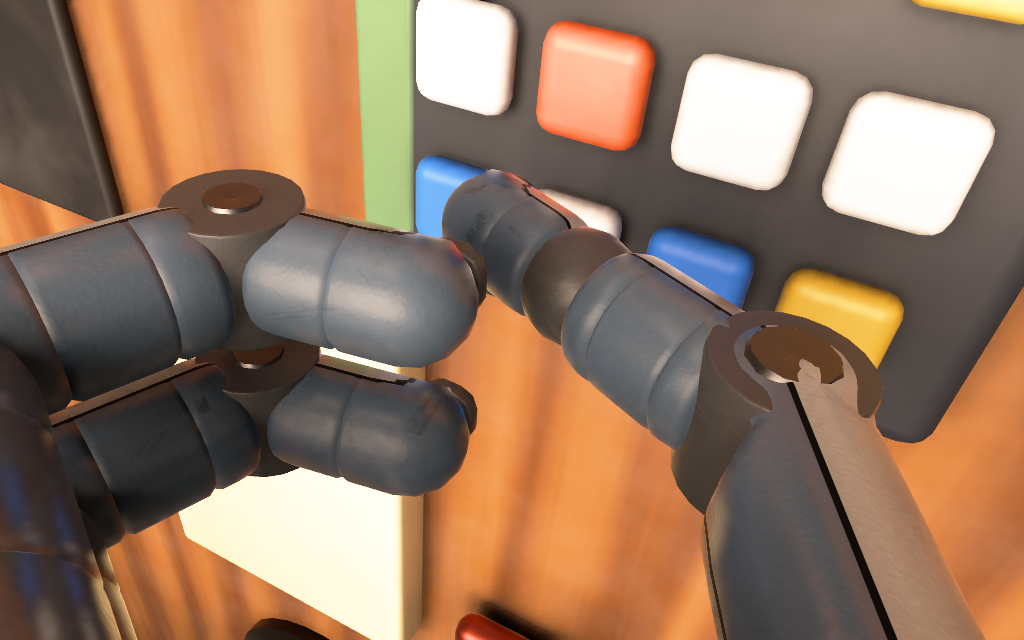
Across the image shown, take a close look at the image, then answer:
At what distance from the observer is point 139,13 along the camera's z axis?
27.5cm

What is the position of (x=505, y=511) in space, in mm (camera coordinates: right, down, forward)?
(-3, 88, 336)

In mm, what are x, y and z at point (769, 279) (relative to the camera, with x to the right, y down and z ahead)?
(67, -11, 191)

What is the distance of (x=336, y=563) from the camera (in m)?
0.384

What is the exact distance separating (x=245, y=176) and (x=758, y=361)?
64 millimetres

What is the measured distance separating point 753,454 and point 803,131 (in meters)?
0.117

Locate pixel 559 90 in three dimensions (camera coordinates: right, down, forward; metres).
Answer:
(0.012, -0.056, 0.179)

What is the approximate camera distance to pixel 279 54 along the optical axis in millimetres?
256

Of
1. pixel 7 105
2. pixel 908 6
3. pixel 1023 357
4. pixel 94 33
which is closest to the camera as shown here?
pixel 908 6

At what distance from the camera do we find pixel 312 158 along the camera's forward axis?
0.274m

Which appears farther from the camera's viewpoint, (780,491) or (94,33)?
(94,33)

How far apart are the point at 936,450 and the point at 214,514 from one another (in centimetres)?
36.4

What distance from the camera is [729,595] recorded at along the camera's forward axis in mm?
68

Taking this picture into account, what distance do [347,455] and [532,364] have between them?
0.617ft

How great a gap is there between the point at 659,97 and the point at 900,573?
0.140 meters

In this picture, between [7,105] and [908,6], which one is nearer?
[908,6]

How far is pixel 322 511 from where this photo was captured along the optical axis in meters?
0.361

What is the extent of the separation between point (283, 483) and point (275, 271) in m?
0.309

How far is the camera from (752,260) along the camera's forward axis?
7.32 inches

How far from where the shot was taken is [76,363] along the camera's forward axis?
72mm

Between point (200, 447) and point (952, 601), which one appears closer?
point (952, 601)

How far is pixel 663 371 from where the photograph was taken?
90mm

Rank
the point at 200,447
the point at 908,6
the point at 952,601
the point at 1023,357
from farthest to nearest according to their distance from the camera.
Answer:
the point at 1023,357 → the point at 908,6 → the point at 200,447 → the point at 952,601
